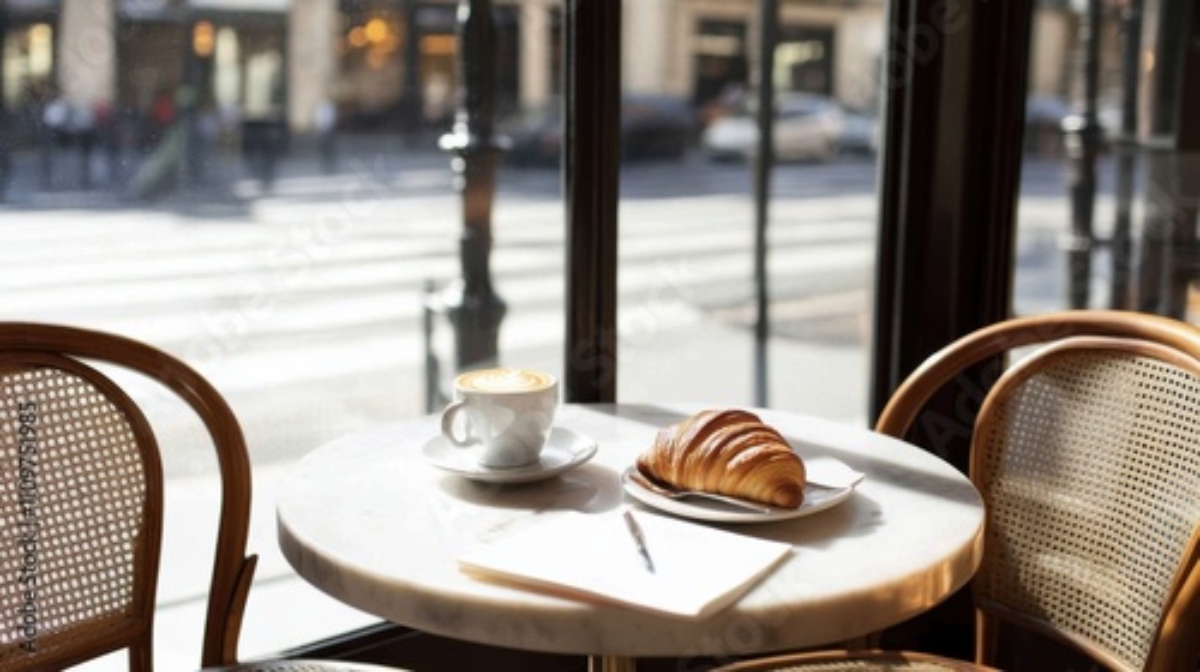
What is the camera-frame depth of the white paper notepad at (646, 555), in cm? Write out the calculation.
Edges: (461, 568), (790, 547)
True size across the line of sight ≈ 25.8 cm
Size in the image = √((790 − 461)² + (568 − 547)²) = 330 px
Focal length ≈ 1250 px
Distance from the camera = focal length × true size / size in the image = 1250 × 25.8 / 330 = 97.7 cm
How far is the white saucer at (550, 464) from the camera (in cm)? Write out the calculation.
Edges: (424, 458), (597, 446)
True size across the line of sight ≈ 16.7 cm
Size in the image = √((597 − 424)² + (458 − 446)²) = 173 px
Distance from the camera = focal length × true size / size in the image = 1250 × 16.7 / 173 = 120.7 cm
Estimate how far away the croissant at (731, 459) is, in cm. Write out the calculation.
Edges: (637, 457), (806, 485)
True size across the line of sight ≈ 15.0 cm
Size in the image = √((806 − 637)² + (485 − 457)²) = 171 px
Distance from the camera = focal length × true size / size in the image = 1250 × 15.0 / 171 = 109.6 cm
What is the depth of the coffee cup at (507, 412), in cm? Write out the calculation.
Edges: (440, 417), (554, 417)
True size across the line of sight ≈ 10.7 cm
Size in the image = 554 − 440 = 114 px
Distance from the camera = focal length × true size / size in the image = 1250 × 10.7 / 114 = 117.3 cm
